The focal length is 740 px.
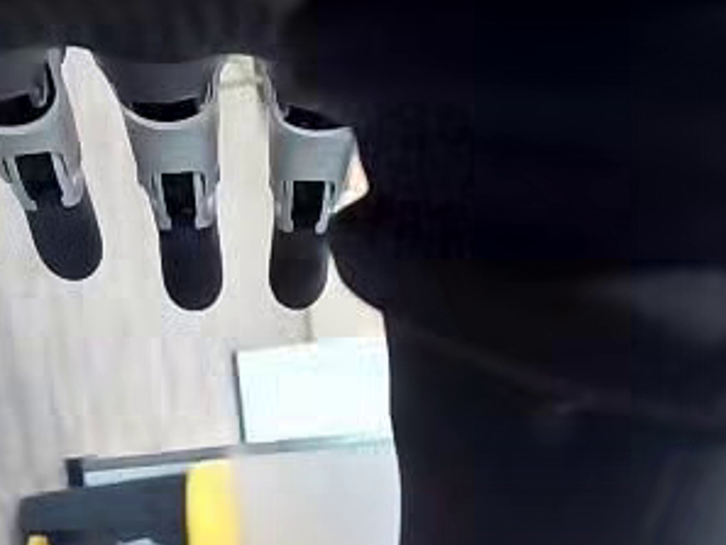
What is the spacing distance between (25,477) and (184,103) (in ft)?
4.64

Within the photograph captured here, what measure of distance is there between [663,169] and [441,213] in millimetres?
16

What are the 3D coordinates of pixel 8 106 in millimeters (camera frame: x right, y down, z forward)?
(-54, -25, 118)

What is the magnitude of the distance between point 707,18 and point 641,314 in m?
0.02

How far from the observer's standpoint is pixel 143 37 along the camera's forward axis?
0.08m

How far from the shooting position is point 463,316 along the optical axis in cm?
6.1

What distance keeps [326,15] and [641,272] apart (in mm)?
30

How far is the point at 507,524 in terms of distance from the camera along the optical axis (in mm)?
65

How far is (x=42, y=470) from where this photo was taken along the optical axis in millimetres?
1406

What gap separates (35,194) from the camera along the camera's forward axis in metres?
0.15

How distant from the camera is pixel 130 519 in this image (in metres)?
1.37

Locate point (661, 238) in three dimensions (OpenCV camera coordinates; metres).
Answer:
(0.021, -0.002, 0.054)

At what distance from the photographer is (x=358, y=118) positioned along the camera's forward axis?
6.4 cm

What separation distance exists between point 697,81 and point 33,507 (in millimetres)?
1523

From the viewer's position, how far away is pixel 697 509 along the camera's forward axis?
0.06 meters

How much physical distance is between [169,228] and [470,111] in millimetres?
133

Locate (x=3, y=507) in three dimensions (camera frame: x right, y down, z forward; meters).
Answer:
(-0.640, 0.414, 1.249)

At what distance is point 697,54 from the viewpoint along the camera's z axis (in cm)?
5.0
